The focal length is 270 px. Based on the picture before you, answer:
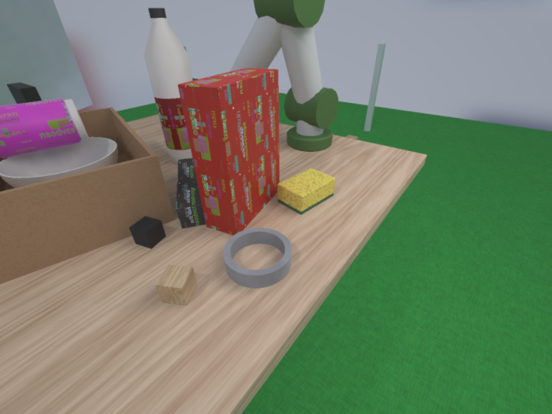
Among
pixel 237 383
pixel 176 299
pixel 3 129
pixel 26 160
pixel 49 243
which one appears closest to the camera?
pixel 237 383

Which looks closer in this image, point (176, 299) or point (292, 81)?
point (176, 299)

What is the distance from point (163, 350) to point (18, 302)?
0.693 feet

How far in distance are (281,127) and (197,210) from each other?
1.793 ft

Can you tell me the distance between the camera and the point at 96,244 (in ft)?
1.35

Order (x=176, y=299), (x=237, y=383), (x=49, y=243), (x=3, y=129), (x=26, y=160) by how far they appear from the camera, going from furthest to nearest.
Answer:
(x=26, y=160) → (x=3, y=129) → (x=49, y=243) → (x=176, y=299) → (x=237, y=383)

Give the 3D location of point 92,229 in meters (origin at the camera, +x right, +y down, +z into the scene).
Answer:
(-0.270, 0.033, 0.397)

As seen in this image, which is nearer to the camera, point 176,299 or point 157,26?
point 176,299

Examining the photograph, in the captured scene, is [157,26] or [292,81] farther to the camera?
[292,81]

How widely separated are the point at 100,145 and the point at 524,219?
97.42 inches

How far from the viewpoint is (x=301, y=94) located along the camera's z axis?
0.65 m

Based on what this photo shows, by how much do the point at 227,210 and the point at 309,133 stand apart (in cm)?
39.8

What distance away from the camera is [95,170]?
0.37 metres

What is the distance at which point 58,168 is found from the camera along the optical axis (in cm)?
59.0

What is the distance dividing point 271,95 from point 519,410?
53.36 inches

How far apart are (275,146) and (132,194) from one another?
0.809 feet

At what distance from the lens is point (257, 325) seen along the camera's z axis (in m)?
0.30

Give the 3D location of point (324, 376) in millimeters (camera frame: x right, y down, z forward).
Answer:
(191, 665, 1057)

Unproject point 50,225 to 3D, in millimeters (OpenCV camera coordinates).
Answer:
(-304, 25, 362)

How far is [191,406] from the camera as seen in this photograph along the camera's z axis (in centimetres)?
23.9

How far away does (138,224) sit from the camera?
409 millimetres

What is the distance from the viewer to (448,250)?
162.6cm

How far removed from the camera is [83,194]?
0.37m
